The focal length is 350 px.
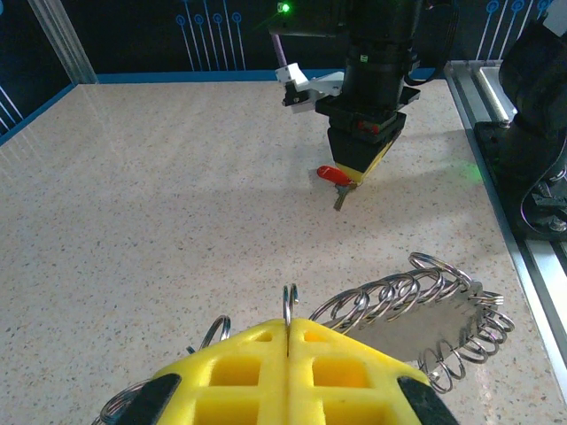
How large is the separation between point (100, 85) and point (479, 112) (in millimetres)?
684

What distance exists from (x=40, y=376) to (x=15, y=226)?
21.5 cm

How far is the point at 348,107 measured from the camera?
1.043 ft

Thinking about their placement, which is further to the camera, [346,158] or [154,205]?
[154,205]

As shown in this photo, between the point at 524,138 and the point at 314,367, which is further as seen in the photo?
the point at 524,138

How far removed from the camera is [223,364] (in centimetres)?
7.1

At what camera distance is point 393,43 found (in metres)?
0.283

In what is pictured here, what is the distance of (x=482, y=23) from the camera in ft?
1.835

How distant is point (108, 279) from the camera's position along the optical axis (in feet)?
1.117

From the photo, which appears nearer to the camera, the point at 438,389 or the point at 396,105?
the point at 438,389

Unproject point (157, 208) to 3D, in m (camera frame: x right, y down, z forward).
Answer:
(-0.150, -0.004, 0.409)

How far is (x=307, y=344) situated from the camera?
0.075 meters

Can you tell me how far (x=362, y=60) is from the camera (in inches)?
11.81

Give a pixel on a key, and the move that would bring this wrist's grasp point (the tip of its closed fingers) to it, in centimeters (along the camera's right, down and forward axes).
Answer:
(342, 195), offset (6.6, -5.3, 30.2)

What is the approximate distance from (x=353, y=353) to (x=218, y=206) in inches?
13.55

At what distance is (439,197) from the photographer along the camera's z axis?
0.379 meters

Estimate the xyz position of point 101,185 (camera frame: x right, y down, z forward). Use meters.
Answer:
(-0.240, -0.035, 0.451)

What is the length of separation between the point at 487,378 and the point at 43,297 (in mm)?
392
